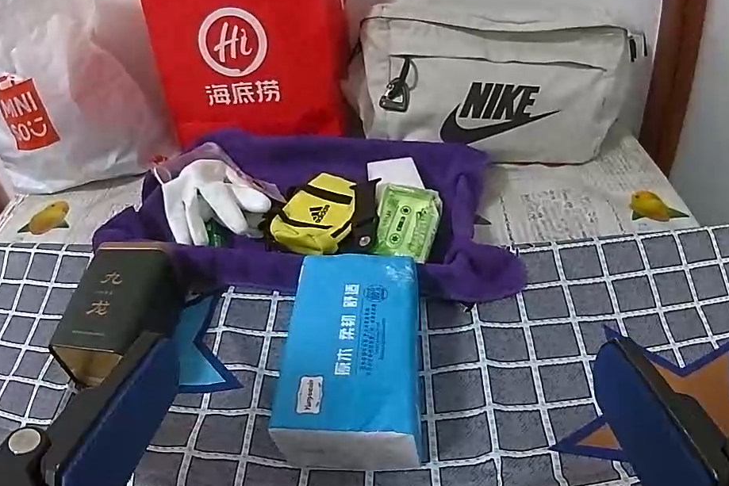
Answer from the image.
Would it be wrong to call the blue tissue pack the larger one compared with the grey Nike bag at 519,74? yes
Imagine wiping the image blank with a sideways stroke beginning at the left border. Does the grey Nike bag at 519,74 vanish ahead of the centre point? no
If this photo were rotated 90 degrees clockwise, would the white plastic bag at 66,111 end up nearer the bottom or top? top
